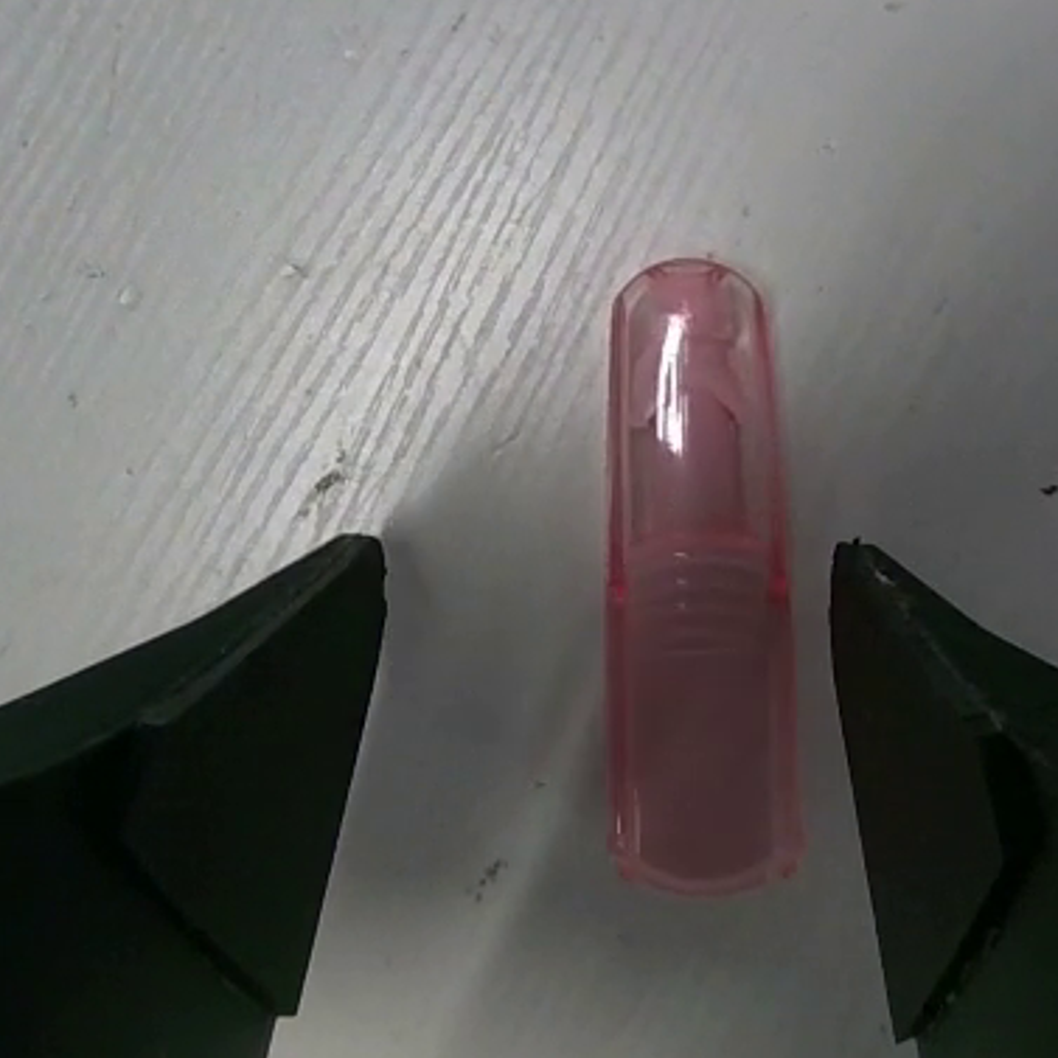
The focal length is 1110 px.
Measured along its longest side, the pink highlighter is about 3.5 in.
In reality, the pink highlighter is 1.0 in wide.
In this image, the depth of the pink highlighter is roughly 6.0 in.
